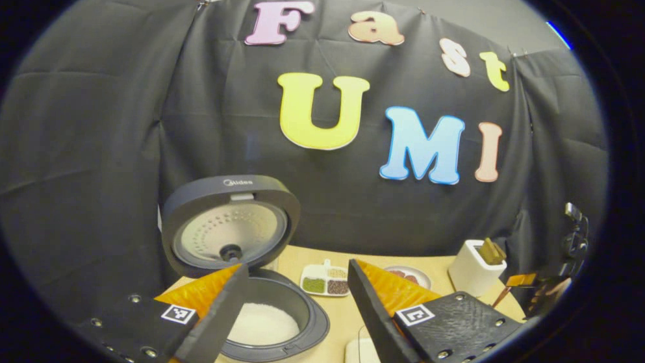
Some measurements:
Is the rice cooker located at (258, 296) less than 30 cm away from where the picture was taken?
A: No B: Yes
A
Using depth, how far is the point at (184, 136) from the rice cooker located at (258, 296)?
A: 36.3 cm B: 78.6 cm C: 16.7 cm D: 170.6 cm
B
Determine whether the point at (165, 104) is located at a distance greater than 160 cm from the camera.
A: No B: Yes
A
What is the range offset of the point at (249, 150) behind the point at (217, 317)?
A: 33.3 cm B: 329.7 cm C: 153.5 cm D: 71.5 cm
D
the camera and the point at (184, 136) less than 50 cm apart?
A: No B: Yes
A
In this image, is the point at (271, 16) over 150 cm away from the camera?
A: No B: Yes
A
